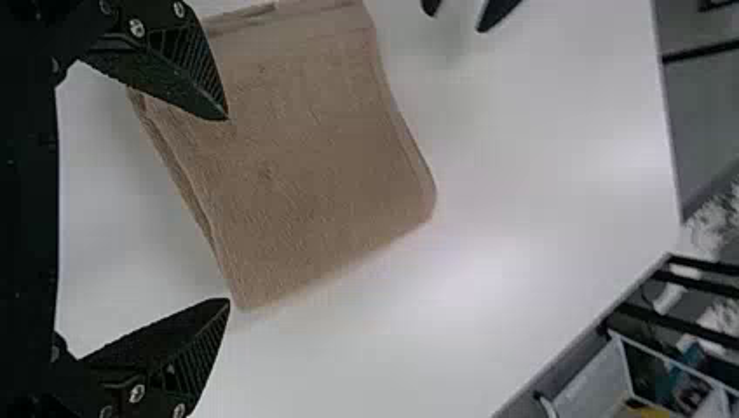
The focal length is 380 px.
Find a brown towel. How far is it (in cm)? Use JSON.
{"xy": [304, 178], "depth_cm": 27.3}
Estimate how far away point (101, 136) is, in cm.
24.5
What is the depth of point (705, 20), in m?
2.039
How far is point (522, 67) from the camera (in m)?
0.408
